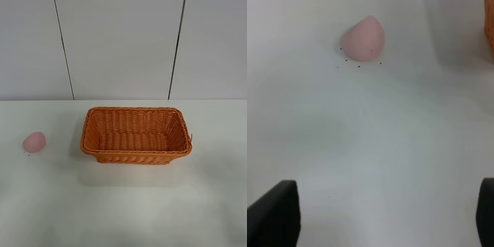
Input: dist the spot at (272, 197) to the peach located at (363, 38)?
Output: 38.7 cm.
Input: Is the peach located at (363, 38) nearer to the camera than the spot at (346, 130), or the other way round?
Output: The spot at (346, 130).
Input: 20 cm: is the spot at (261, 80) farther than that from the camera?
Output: Yes.
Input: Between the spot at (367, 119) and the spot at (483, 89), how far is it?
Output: 20.1 cm.
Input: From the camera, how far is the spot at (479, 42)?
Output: 46.8 cm.
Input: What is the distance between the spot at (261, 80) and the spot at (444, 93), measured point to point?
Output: 30.0 cm.
